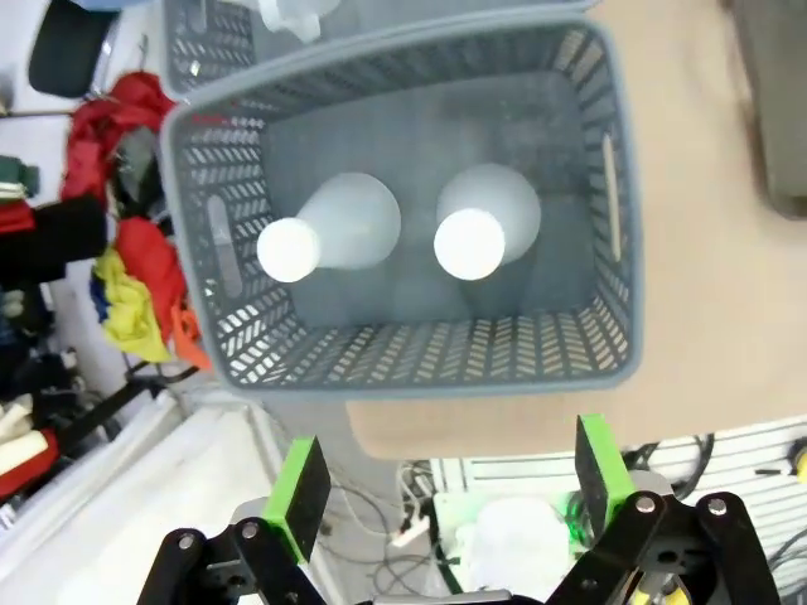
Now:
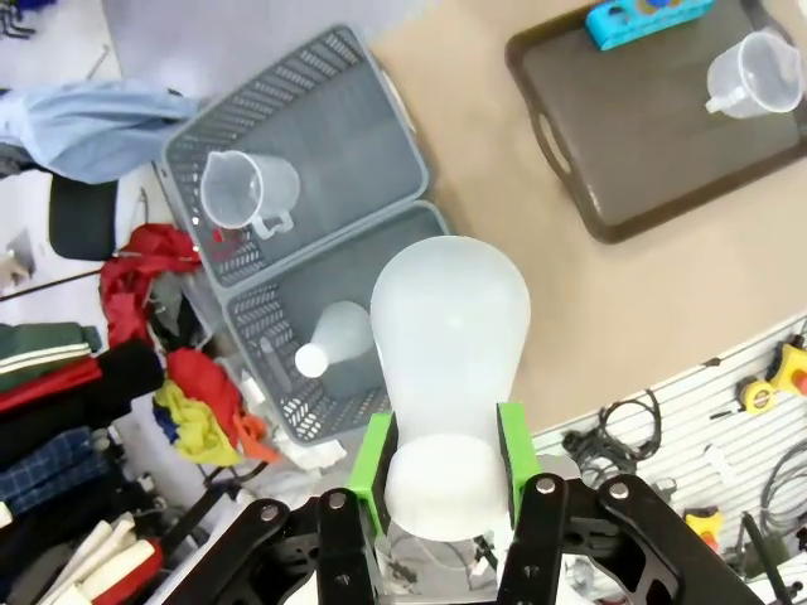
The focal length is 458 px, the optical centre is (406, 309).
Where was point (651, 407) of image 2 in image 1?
[703, 442]
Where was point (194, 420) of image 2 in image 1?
[128, 302]
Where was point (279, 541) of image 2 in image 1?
on the gripper
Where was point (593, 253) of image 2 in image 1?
[752, 225]
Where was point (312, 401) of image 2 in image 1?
[268, 320]
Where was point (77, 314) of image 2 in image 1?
[38, 157]
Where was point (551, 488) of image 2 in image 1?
on the gripper
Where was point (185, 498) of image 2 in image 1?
[105, 385]
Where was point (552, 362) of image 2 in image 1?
[647, 359]
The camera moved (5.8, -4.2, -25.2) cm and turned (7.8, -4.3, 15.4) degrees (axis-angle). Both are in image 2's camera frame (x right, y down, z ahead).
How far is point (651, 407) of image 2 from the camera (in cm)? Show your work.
In image 1: (703, 442)
Lens distortion: too large to triangulate
Estimated depth ≈ 71.8 cm
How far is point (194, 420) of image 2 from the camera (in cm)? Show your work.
In image 1: (128, 302)
Lens distortion: too large to triangulate
Estimated depth ≈ 159.1 cm
